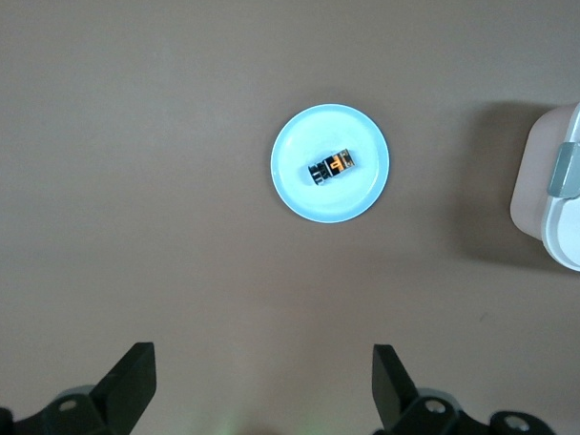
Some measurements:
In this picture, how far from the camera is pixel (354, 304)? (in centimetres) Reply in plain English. Roughly 64.2 cm.
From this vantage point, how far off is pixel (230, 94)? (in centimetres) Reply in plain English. 59.4 cm, roughly.
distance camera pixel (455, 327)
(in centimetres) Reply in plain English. Looks like 63.9 cm.
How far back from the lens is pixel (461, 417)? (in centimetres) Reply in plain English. Maybe 10.4 cm.
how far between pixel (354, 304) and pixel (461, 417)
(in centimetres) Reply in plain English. Around 55.0 cm, point to point.
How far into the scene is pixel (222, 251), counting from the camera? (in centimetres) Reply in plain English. Depth: 63.9 cm.
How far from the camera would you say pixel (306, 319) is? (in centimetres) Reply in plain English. The depth is 65.1 cm.
